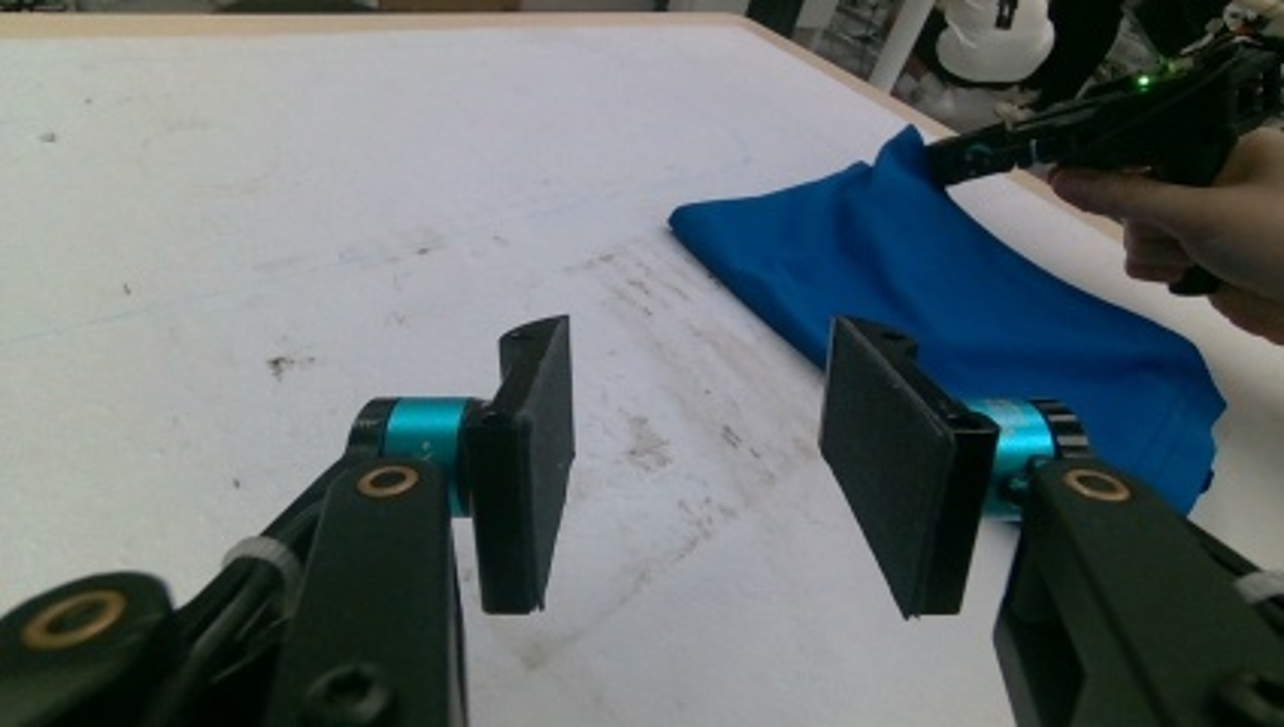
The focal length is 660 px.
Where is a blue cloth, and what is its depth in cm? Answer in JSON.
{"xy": [858, 246], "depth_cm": 33.1}
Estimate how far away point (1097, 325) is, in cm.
32.1
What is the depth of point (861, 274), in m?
0.321
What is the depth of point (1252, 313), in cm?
30.8
